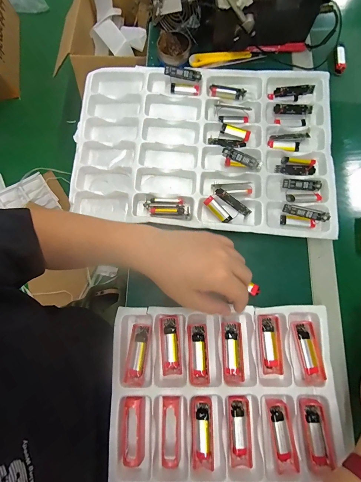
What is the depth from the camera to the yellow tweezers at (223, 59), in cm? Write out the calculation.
Opposite edges: (188, 61), (251, 57)
Actual size parallel to the image plane ≈ 12.5 cm
Size in the image = √((251 − 188)² + (61 − 57)²) = 63 px
Focal length ≈ 250 px
Distance = focal length × actual size / size in the image = 250 × 12.5 / 63 = 49.6 cm
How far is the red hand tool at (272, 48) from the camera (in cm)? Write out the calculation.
Opposite edges: (245, 49), (306, 44)
Actual size parallel to the image plane ≈ 12.3 cm
Size in the image = √((306 − 245)² + (49 − 44)²) = 61 px
Distance = focal length × actual size / size in the image = 250 × 12.3 / 61 = 50.4 cm
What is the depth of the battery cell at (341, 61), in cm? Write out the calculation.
Opposite edges: (340, 44), (340, 75)
Actual size parallel to the image plane ≈ 6.1 cm
Size in the image = 75 − 44 = 31 px
Distance = focal length × actual size / size in the image = 250 × 6.1 / 31 = 49.2 cm
